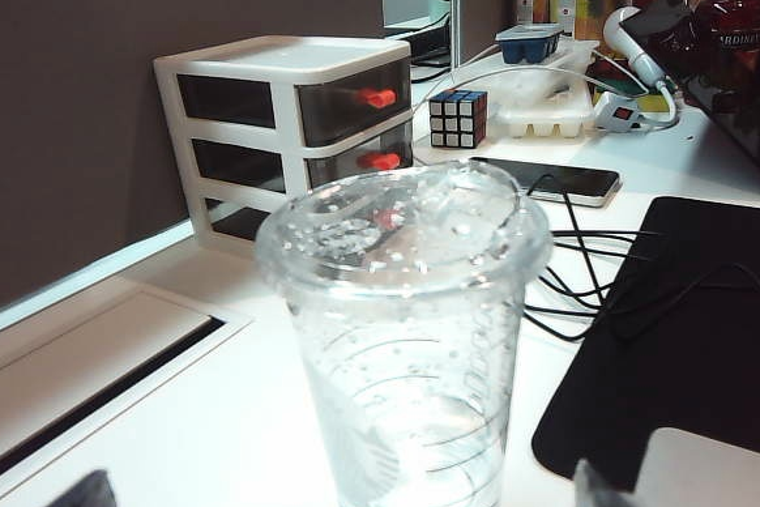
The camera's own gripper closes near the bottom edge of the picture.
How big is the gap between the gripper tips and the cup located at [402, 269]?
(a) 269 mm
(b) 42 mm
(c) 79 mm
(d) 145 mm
(c)
